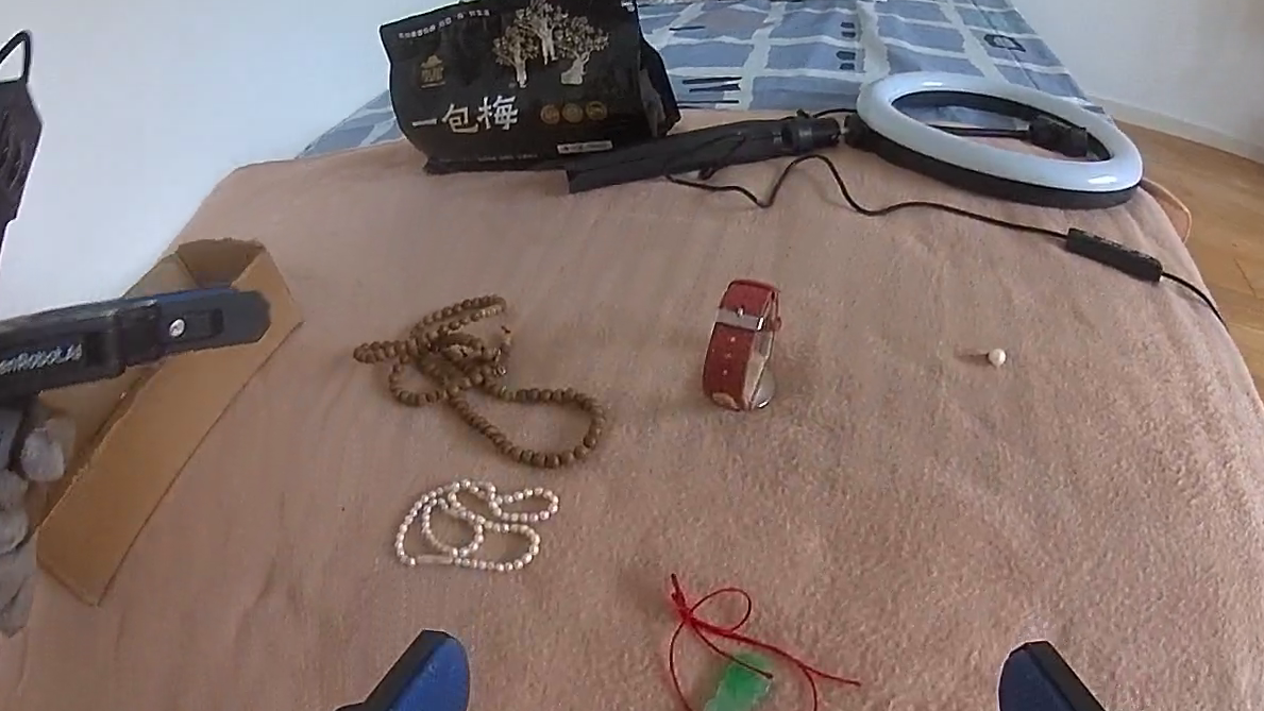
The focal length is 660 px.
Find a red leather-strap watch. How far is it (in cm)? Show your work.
Position in the image: (737, 378)
Endpoints: (735, 409), (747, 279)
Size in the image = √((747 - 735)² + (409 - 279)²) = 131 px
True size ≈ 5.6 cm
Distance from the camera = focal length × true size / size in the image = 660 × 5.6 / 131 = 28.2 cm
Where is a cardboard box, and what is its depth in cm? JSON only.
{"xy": [170, 403], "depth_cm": 28.3}
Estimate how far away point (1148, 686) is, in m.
0.20
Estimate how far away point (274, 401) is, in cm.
33.2
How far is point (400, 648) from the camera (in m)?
0.23
